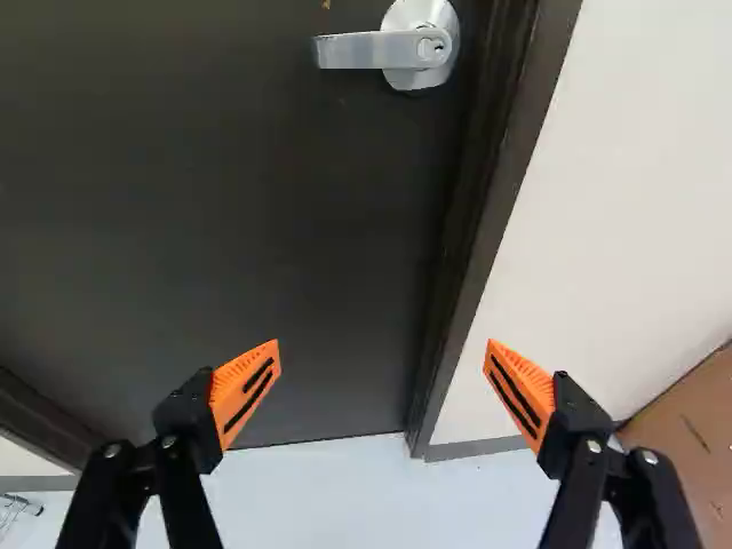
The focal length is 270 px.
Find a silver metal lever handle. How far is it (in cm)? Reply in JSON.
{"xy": [420, 48], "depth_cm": 23.3}
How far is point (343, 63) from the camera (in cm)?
24.5
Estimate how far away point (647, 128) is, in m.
0.30
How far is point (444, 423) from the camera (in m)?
0.73
